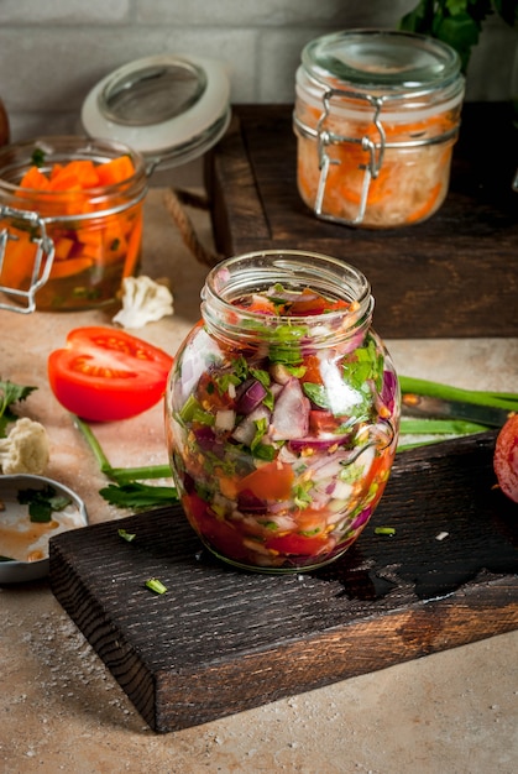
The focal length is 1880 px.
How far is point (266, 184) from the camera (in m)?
1.095
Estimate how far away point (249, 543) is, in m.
0.800
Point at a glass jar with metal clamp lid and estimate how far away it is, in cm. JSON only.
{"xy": [377, 126], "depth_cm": 99.9}
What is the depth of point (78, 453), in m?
0.938
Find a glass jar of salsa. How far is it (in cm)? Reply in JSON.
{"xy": [282, 412], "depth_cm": 77.4}
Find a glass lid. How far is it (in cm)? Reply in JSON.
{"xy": [381, 59], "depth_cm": 104.3}
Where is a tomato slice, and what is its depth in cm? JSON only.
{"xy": [108, 374], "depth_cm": 94.7}
